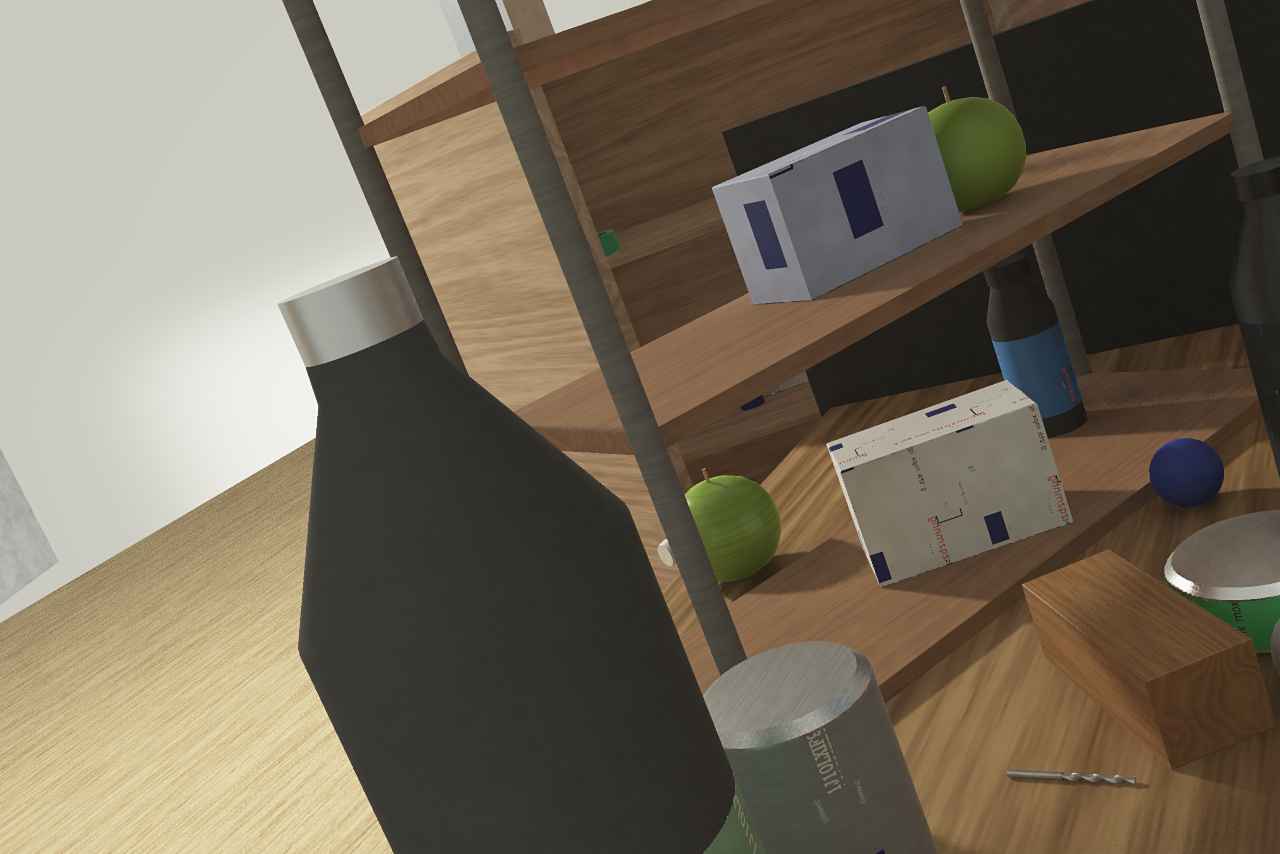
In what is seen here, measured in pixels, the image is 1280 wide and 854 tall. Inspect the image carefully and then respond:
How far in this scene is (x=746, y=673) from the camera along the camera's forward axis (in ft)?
1.532

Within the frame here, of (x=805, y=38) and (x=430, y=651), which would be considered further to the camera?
(x=805, y=38)

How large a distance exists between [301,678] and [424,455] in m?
2.844

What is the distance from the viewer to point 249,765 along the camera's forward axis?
258.9cm

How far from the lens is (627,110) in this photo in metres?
1.768

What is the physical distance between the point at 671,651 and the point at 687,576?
0.276 metres

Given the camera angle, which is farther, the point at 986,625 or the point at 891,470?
the point at 891,470

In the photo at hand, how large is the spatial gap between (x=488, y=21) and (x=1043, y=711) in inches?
15.61

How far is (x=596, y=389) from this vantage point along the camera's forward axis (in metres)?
0.715

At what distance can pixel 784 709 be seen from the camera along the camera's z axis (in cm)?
43.1

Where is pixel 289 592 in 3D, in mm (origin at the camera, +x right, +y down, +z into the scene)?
(-1017, 480, 3732)

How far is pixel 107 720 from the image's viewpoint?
321.3 centimetres

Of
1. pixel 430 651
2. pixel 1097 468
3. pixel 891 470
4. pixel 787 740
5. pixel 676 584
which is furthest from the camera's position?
pixel 676 584

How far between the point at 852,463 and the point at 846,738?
0.344 meters

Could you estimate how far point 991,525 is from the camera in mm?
754

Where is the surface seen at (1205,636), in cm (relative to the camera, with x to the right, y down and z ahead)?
(23.3, 8.6, 52.9)

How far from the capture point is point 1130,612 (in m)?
0.569
